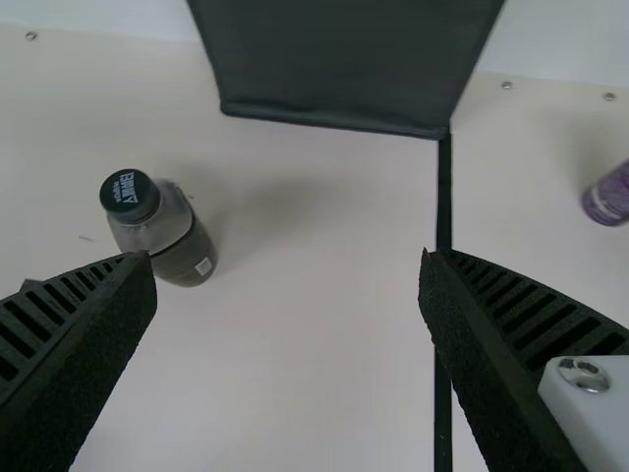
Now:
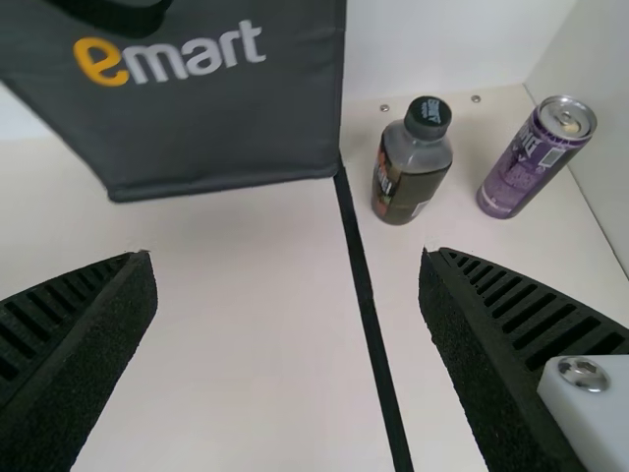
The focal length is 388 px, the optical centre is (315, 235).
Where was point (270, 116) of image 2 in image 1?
[401, 60]
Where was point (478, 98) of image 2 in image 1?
[612, 97]
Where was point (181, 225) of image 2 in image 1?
[281, 151]
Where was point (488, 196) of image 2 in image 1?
[599, 197]
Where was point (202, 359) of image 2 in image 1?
[276, 278]
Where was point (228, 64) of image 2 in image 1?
out of view
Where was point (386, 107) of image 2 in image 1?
[509, 85]
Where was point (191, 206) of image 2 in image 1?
[293, 136]
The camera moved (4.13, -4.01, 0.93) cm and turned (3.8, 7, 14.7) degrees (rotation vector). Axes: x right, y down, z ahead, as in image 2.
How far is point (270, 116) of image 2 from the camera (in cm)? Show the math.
In image 1: (401, 60)
Lens distortion: small
Corrected for the turn = (401, 60) rotated by (-3.8, -7, -14.7) degrees = (309, 82)
Disparity in x = 309 - 270 = 39 px
Pixels from centre = 309 - 315 = -6 px
Depth = (focal length * move right - pixels from centre * move ahead) / disparity = (388 * 4.13 - (-6) * 0.93) / 39 = (1602.44 - (-5.58)) / 39 = 1608.02 / 39 = 41.2 cm
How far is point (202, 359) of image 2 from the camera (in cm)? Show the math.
In image 1: (276, 278)
Lens distortion: small
Corrected for the turn = (276, 278) rotated by (-3.8, -7, -14.7) degrees = (243, 320)
Disparity in x = 243 - 202 = 41 px
Pixels from centre = 243 - 315 = -72 px
Depth = (focal length * move right - pixels from centre * move ahead) / disparity = (388 * 4.13 - (-72) * 0.93) / 41 = (1602.44 - (-66.96)) / 41 = 1669.4 / 41 = 40.7 cm
